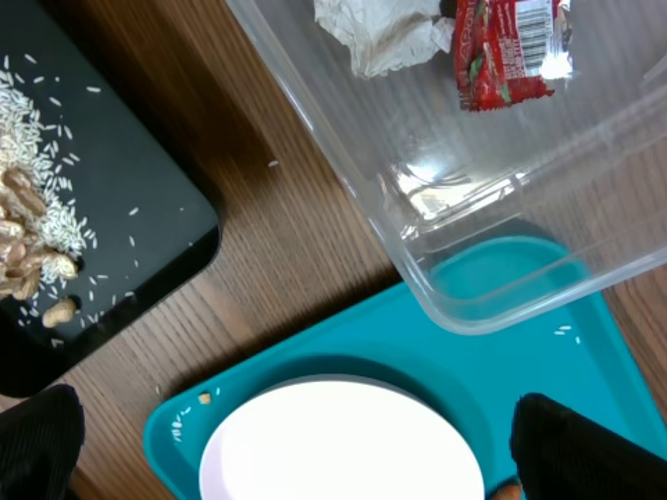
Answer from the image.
[request] To shove the black tray seen at 125,175 toward the middle of the image, which side of it do you press on, left or right?
[reply] left
[request] If this picture were projected onto a translucent screen, which side would the red wrapper seen at 502,39 be on for someone watching from behind it: left or right?
[reply] left
[request] For the black tray seen at 125,175 to come late in a sideways sweep across the picture, which side should the sweep start on, right or left?
[reply] right
